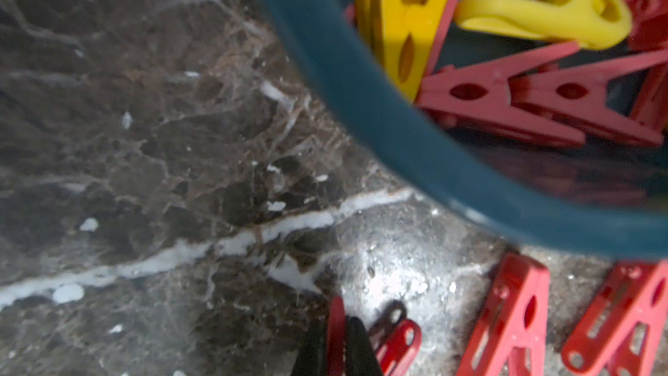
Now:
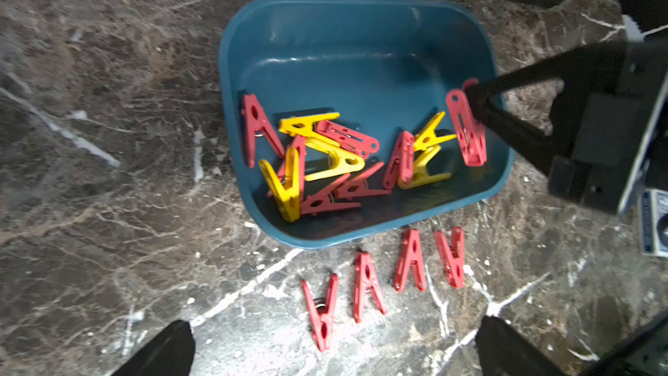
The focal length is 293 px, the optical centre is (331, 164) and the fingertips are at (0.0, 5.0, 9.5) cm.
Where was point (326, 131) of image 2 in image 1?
out of view
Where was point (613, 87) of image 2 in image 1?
out of view
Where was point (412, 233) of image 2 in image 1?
[666, 263]
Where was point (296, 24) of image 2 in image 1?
out of view
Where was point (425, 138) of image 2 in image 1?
out of view
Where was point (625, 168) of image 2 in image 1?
out of view
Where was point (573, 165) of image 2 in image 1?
out of view
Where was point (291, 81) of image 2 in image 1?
out of view
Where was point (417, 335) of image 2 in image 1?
out of view
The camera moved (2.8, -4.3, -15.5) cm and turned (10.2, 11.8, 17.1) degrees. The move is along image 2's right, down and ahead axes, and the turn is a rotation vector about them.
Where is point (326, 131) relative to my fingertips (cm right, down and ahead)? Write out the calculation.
In image 1: out of view, so can't triangulate
Estimated depth ≈ 25.8 cm
Right of the camera = (x - centre x) × depth / focal length = (326 - 331) × 25.8 / 293 = -0.4 cm
Down from the camera = (y - centre y) × depth / focal length = (131 - 164) × 25.8 / 293 = -2.9 cm
From the fingertips = (right, down, depth) - fingertips = (-0.4, -2.9, 25.8) - (0.0, 5.0, 9.5) = (-0.4, -7.9, 16.3) cm
Between the fingers? no
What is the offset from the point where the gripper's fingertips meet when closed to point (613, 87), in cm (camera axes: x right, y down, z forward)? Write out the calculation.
In image 1: out of view, so can't triangulate
Estimated depth ≈ 11.7 cm
Right of the camera ≈ 11.3 cm
Down from the camera ≈ -2.9 cm
From the fingertips = (right, down, depth) - fingertips = (11.3, -2.9, 11.7) - (0.0, 5.0, 9.5) = (11.3, -7.9, 2.2) cm
Between the fingers? no
